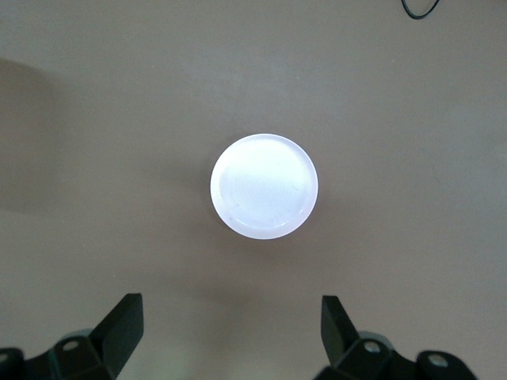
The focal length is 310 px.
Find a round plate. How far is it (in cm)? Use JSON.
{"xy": [264, 184], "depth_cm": 54.2}
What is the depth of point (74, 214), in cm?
55.8
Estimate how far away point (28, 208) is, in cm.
55.5
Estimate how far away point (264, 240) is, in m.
0.569
